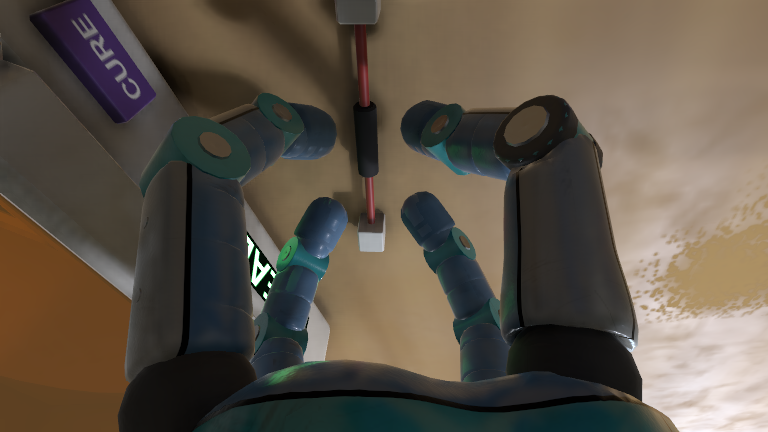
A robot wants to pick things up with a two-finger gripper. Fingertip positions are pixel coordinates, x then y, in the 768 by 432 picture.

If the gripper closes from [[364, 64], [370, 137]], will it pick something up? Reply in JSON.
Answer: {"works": false, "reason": "too_narrow"}

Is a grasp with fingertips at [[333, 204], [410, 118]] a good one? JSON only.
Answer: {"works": false, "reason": "slips"}

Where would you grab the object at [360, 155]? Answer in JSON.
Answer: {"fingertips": [[333, 149], [406, 150]]}

